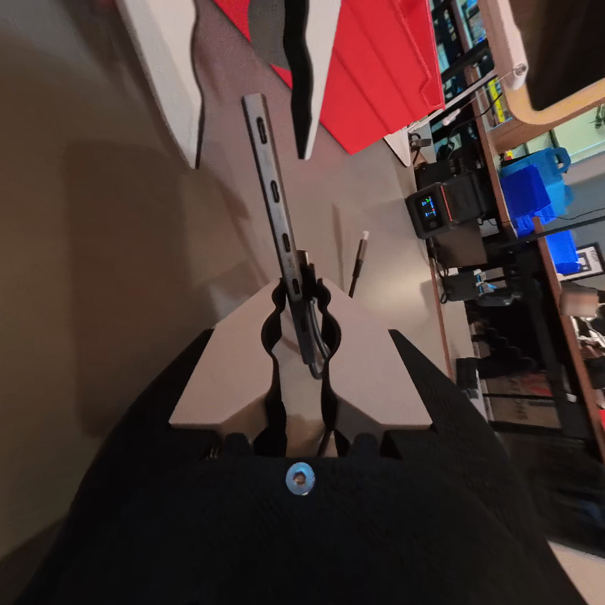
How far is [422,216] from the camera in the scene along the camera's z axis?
0.406m

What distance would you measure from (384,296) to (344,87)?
21.2cm

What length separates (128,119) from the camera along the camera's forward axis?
0.136 m

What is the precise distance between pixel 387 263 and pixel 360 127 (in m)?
0.154

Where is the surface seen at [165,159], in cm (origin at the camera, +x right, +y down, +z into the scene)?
(-7.9, -8.3, 14.6)

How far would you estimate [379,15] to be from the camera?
186mm

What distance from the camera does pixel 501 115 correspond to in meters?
2.921

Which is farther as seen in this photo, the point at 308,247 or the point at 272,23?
the point at 308,247

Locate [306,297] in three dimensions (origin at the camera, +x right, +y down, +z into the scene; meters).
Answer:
(0.002, -0.002, 0.132)

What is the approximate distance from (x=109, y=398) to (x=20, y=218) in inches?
3.15

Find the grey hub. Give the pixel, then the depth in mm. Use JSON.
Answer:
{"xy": [268, 170], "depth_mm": 101}

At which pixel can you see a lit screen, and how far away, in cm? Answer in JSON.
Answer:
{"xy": [429, 206], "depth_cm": 39.7}

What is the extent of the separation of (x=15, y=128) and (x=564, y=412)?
1807 millimetres

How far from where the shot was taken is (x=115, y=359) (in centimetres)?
11.2

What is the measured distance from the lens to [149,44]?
0.285 feet

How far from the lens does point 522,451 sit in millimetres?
2921

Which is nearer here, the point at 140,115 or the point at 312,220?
the point at 140,115

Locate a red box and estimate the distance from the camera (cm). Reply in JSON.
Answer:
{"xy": [376, 82], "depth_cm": 22.6}

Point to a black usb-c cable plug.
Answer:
(306, 262)

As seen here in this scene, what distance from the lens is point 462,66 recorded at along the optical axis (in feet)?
2.096

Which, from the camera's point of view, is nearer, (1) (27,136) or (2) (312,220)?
(1) (27,136)
